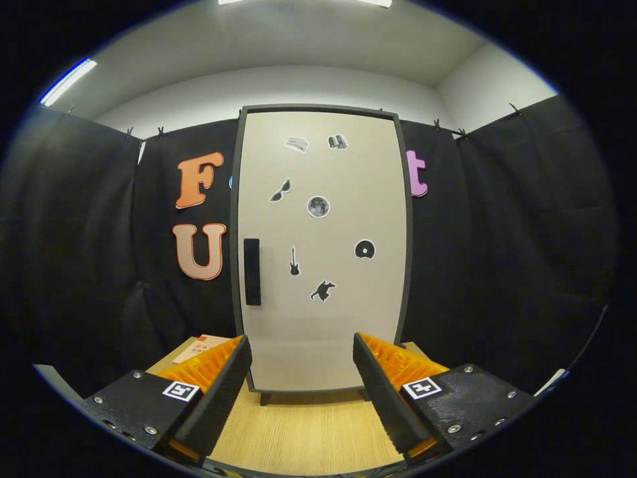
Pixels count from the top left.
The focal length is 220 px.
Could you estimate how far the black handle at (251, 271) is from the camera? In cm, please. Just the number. 38.4
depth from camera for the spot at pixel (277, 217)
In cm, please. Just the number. 40.5
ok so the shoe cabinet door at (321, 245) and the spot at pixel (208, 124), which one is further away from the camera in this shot spot at pixel (208, 124)
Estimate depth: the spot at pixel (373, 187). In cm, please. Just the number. 41.4
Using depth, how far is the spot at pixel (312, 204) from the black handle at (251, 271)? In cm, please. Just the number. 18.4
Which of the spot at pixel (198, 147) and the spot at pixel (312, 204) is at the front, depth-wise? spot at pixel (312, 204)
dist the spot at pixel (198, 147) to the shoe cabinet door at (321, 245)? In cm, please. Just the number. 104.6
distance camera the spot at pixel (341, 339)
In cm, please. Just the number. 41.7
